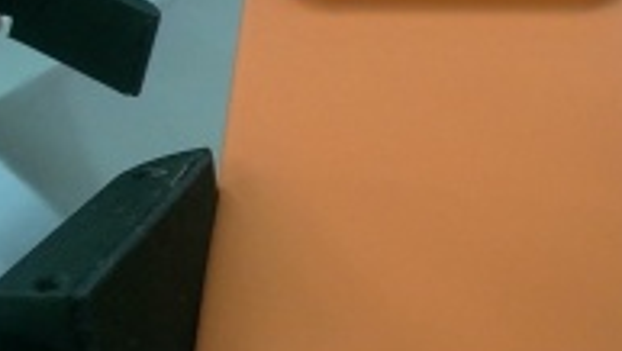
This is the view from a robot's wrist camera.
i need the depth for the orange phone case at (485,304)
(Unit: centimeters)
About 8 cm from the camera.

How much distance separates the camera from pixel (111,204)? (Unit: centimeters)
The depth is 8 cm.

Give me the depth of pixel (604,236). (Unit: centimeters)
Close to 8 cm.

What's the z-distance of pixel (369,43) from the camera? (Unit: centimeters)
Somewhere near 11 cm.

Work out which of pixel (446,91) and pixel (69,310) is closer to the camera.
Pretty sure it's pixel (69,310).

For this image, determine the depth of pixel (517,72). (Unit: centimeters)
It's 10 cm away.

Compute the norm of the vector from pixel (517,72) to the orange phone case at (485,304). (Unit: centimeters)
Straight line: 4 cm.

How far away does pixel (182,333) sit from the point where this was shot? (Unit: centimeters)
8 cm from the camera.

